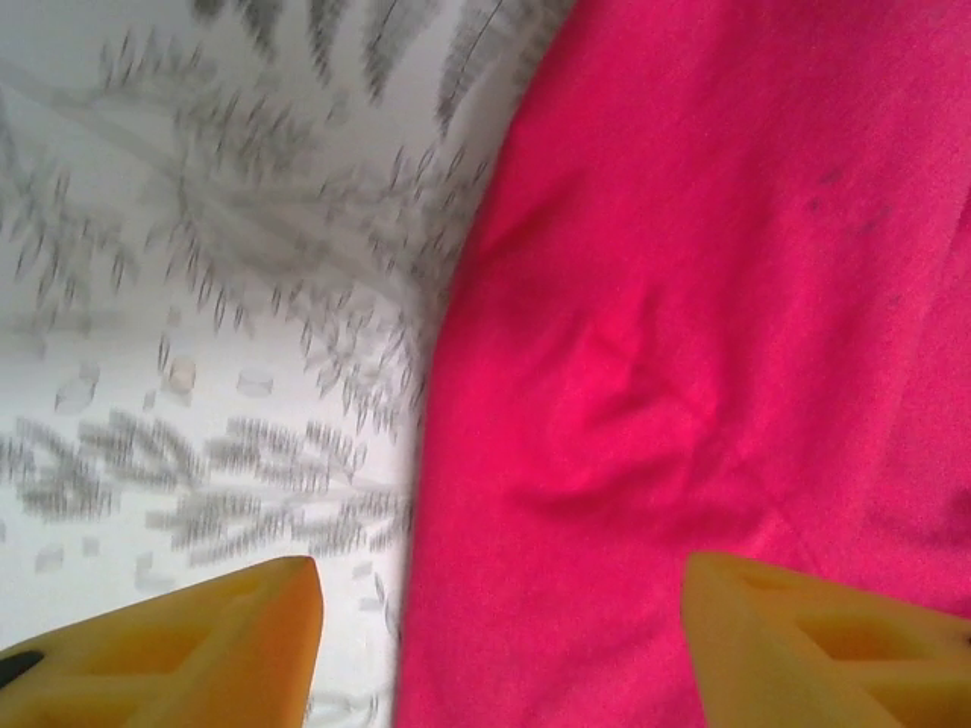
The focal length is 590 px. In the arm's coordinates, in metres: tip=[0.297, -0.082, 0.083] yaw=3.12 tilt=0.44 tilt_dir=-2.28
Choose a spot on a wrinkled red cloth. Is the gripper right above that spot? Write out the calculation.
Wrinkled red cloth: at (706, 340)
Going straight down, the gripper lands at: (429, 467)
Error right in the image ≈ 0.078 m
Error up in the image ≈ 0.031 m
Image right, in the arm's axes = (cos(yaw), sin(yaw)) = (cos(3.12), sin(3.12)) = (-1.000, 0.022)
Image up, in the arm's axes = (-sin(yaw), cos(yaw)) = (-0.022, -1.000)
Move = error right × image right + error up × image up = 0.078 × (-1.000, 0.022) + 0.031 × (-0.022, -1.000) = (-0.079, -0.029) m
New position = tip + move = (0.297, -0.082) + (-0.079, -0.029) = (0.218, -0.111) m
Distance to move = √((-0.079)² + (-0.029)²) = 0.084 m
Lined up (within 0.02 m)? 0.084 ≥ 0.02, so no
